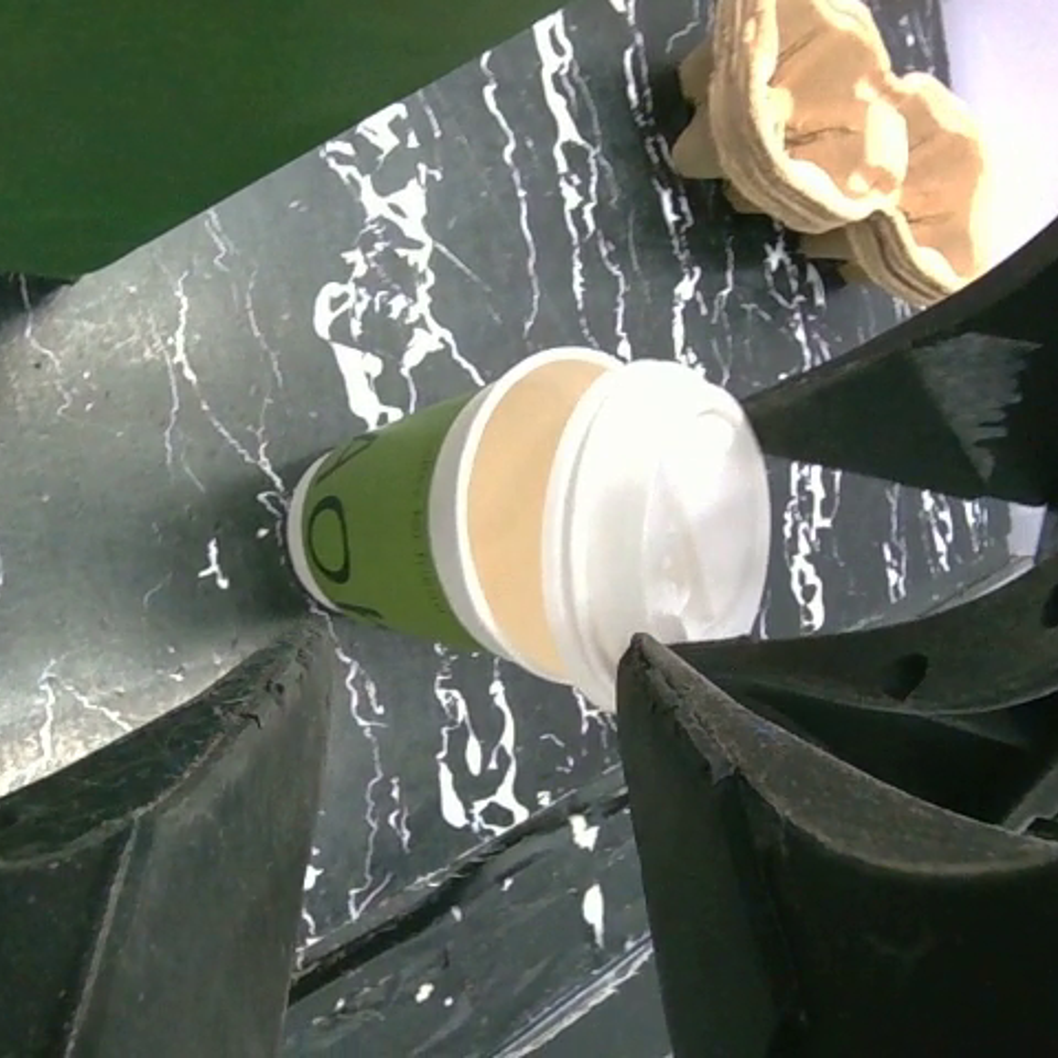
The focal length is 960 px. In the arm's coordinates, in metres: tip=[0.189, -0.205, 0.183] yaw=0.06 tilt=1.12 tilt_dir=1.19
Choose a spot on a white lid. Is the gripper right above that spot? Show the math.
White lid: pixel (655, 534)
Going straight down, the gripper lands at: (97, 630)
Error right in the picture ≈ 0.074 m
Error up in the picture ≈ 0.023 m
Picture right, in the arm's axes = (cos(yaw), sin(yaw)) = (cos(0.06), sin(0.06)) = (0.998, 0.060)
Picture up, in the arm's axes = (-sin(yaw), cos(yaw)) = (-0.060, 0.998)
Move = error right · picture right + error up · picture up = 0.074 · (0.998, 0.060) + 0.023 · (-0.060, 0.998) = (0.072, 0.027) m
Target = tip + move = (0.189, -0.205) + (0.072, 0.027) = (0.261, -0.178) m
Length of the move = √(0.072² + 0.027²) = 0.077 m
Lined up (within 0.02 m)? 0.077 ≥ 0.02, so no
